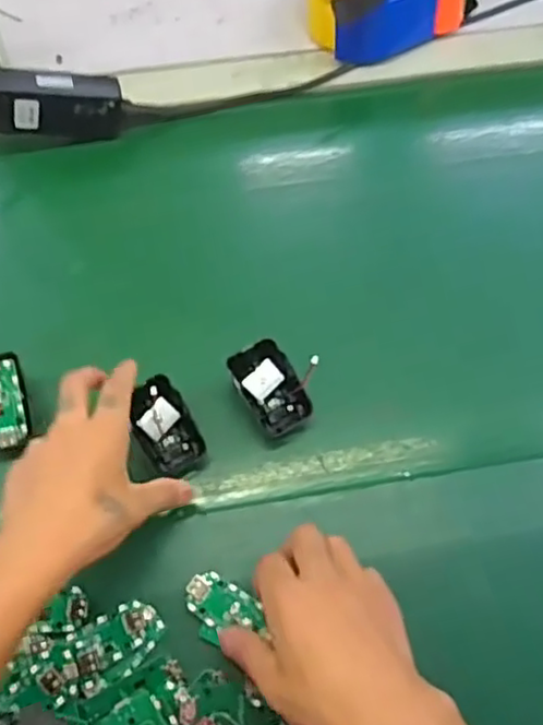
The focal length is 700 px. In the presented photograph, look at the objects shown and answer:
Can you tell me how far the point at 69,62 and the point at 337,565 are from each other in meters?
0.562

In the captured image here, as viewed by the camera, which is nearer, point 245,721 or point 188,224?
point 245,721

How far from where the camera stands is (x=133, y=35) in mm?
737

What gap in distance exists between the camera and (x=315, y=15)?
0.708 meters

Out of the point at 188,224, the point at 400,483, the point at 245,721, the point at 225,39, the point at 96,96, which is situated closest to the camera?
the point at 245,721

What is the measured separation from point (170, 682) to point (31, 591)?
0.401ft

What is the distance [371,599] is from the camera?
41.7 cm

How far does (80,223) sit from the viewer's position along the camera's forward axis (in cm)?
101.9

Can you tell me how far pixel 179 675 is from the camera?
45.3 cm

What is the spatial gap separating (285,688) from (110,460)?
165 mm

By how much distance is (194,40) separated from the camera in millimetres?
737

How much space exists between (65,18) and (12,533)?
58.3 centimetres

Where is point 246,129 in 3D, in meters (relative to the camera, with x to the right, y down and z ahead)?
(-0.034, -0.317, 0.961)

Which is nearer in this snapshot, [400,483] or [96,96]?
[400,483]

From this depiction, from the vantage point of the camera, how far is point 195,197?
1003 millimetres

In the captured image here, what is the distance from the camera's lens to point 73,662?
44.4cm

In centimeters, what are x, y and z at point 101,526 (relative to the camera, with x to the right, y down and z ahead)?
(-9.8, 9.5, 40.6)

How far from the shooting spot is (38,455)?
1.417 ft

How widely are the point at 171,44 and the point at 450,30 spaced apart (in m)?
0.287

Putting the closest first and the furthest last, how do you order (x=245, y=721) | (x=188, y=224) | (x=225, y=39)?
(x=245, y=721) → (x=225, y=39) → (x=188, y=224)

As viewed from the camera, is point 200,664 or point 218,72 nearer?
point 200,664

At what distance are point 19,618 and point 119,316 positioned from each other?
0.732 m

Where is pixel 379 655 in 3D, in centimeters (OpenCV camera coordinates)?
(5.8, 15.8, 38.2)
